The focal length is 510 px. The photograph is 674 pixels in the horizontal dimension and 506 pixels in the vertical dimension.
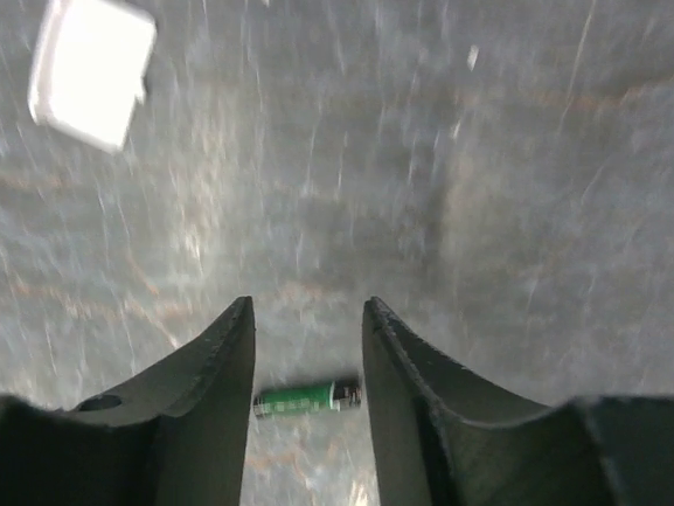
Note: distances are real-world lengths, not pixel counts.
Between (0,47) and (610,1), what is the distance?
212 millimetres

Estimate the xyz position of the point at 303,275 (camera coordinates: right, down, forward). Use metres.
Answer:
(-0.013, 0.008, 0.193)

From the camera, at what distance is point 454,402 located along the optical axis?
0.247 ft

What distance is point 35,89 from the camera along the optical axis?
0.583 ft

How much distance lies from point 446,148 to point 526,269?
52mm

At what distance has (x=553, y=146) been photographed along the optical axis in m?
0.171

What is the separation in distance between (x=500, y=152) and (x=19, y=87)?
179 mm

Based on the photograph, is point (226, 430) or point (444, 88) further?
point (444, 88)

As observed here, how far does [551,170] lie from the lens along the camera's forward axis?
0.173m

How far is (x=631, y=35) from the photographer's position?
160mm

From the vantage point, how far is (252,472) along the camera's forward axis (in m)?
0.220

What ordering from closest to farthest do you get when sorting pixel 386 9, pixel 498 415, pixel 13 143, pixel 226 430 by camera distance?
pixel 498 415 → pixel 226 430 → pixel 386 9 → pixel 13 143

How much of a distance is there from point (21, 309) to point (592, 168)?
23.1 cm

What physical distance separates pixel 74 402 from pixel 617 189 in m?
0.235

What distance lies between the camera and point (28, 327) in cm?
21.3

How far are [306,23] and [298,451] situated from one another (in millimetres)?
168

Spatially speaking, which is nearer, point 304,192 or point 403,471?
point 403,471

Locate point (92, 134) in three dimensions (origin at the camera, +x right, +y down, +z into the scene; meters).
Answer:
(-0.092, -0.044, 0.185)

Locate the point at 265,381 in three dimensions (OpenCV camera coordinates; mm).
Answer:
(-29, 53, 207)

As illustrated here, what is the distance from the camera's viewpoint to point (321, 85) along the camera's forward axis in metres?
0.174

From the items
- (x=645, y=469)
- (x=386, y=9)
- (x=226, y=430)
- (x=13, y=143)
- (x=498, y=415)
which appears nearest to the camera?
(x=645, y=469)

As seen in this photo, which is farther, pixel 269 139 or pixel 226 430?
pixel 269 139

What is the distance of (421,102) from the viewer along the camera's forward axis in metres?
0.172
